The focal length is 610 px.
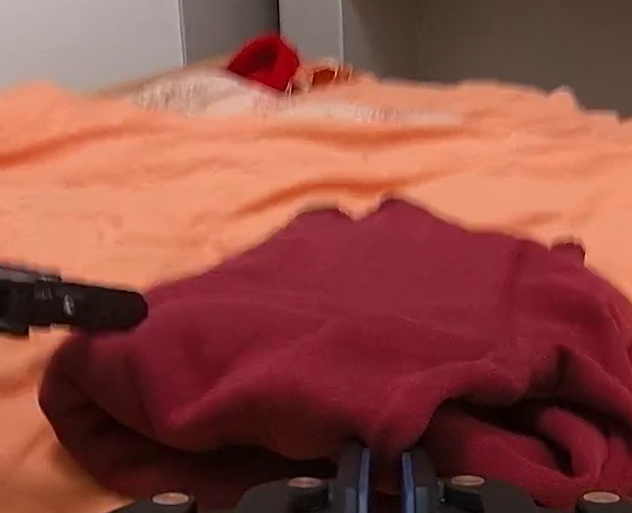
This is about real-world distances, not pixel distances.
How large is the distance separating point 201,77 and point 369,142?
2.235ft

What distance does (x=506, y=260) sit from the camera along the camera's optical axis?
13.98 inches

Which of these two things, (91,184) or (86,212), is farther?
(91,184)

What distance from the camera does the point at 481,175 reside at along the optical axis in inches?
21.94

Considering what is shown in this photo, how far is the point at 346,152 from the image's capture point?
68.6 centimetres

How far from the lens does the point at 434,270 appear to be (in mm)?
354

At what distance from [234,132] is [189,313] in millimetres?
543

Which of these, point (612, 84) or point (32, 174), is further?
point (612, 84)

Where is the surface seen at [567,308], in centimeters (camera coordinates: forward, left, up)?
(25.9, -11.1, -2.2)

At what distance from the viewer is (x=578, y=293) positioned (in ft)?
0.846

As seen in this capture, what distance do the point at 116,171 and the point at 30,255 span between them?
23.4 cm

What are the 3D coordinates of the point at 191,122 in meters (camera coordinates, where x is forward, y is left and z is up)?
(0.807, 0.168, 0.180)

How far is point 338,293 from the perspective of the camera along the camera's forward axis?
1.075ft

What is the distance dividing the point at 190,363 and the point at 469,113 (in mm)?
1063

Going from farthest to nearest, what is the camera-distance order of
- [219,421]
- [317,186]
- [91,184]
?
1. [91,184]
2. [317,186]
3. [219,421]

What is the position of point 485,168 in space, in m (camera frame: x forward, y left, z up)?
(0.571, -0.160, 0.086)

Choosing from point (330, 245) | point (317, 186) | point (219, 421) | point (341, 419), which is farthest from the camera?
point (317, 186)

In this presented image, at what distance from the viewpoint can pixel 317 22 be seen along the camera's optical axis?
6.928 feet

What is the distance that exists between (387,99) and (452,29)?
4.205ft

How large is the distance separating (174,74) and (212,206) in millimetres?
965

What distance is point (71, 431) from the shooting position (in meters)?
0.261

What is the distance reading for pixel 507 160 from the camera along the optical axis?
0.587 metres

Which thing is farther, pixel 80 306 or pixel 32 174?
pixel 32 174
